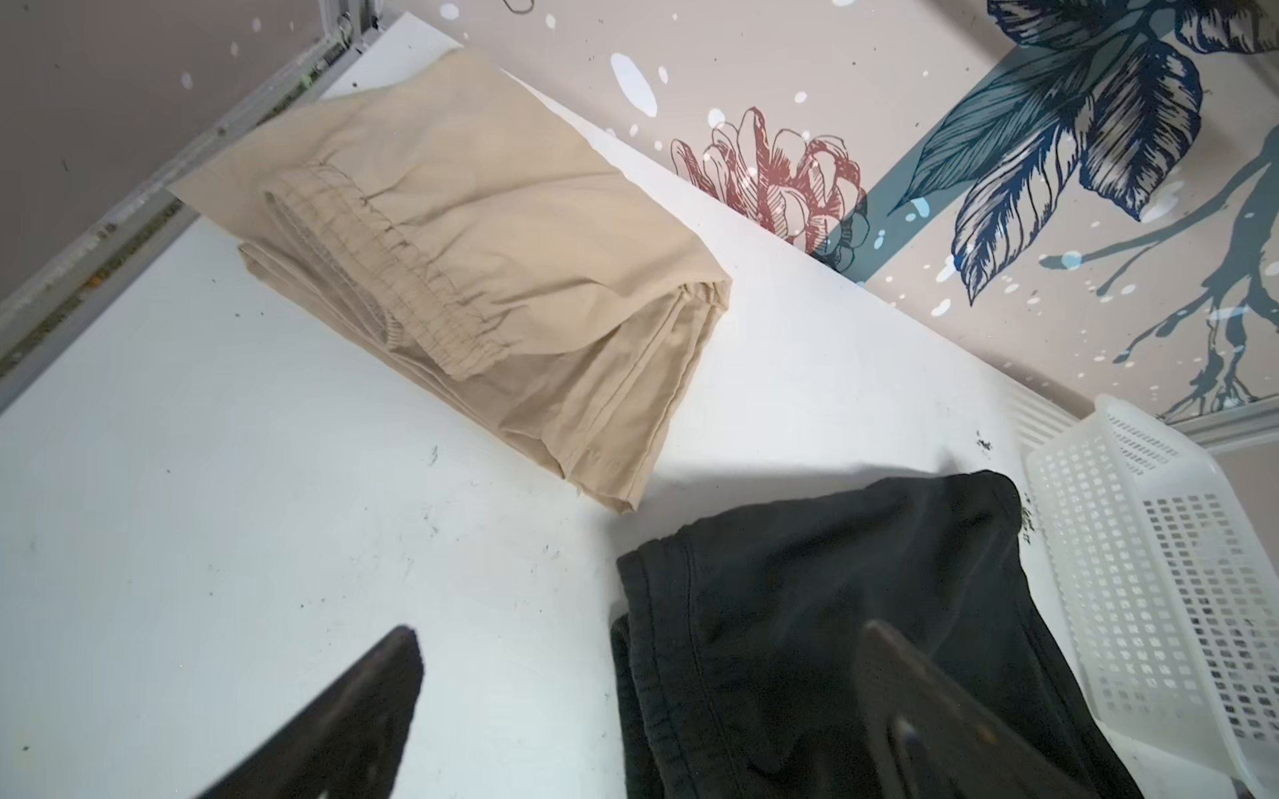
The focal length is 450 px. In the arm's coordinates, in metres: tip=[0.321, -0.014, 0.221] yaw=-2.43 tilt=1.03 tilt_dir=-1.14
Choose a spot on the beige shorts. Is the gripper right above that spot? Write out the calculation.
Beige shorts: at (483, 244)
Where the gripper would land: (480, 654)
Offset right in the image ~ -0.040 m
Offset up in the image ~ 0.237 m
Image right, in the arm's axes = (cos(yaw), sin(yaw)) = (cos(-2.43), sin(-2.43)) = (-0.757, -0.653)
Image up, in the arm's axes = (-sin(yaw), cos(yaw)) = (0.653, -0.757)
Move = offset right * image right + offset up * image up = -0.040 * (-0.757, -0.653) + 0.237 * (0.653, -0.757) = (0.185, -0.153) m
Goal = tip + move = (0.321, -0.014) + (0.185, -0.153) = (0.506, -0.167) m
Distance to move = sqrt(0.185**2 + (-0.153)**2) = 0.240 m
Lined up (within 0.02 m)? 0.240 >= 0.02, so no
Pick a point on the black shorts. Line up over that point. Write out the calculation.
Black shorts: at (831, 568)
Where the gripper would land: (480, 654)
Offset right in the image ~ 0.226 m
Offset up in the image ~ 0.047 m
Image right, in the arm's axes = (cos(yaw), sin(yaw)) = (cos(-2.43), sin(-2.43)) = (-0.757, -0.653)
Image up, in the arm's axes = (-sin(yaw), cos(yaw)) = (0.653, -0.757)
Move = offset right * image right + offset up * image up = 0.226 * (-0.757, -0.653) + 0.047 * (0.653, -0.757) = (-0.140, -0.183) m
Goal = tip + move = (0.321, -0.014) + (-0.140, -0.183) = (0.181, -0.197) m
Distance to move = sqrt((-0.140)**2 + (-0.183)**2) = 0.230 m
Lined up to begin with (within 0.02 m)? 0.230 >= 0.02, so no
